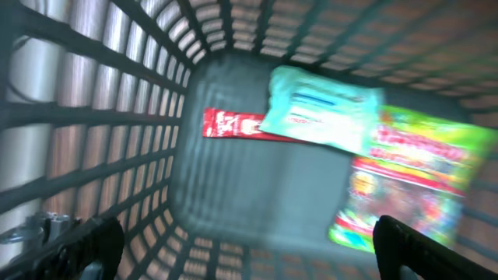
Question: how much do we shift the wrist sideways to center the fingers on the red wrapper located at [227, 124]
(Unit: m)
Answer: Left by 0.03 m.

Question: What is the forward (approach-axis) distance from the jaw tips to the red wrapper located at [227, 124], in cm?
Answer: 21 cm.

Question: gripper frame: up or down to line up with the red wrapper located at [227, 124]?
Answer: Down.

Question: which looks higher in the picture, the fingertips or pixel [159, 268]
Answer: The fingertips.

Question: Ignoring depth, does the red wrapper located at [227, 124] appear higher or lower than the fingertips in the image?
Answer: Higher.

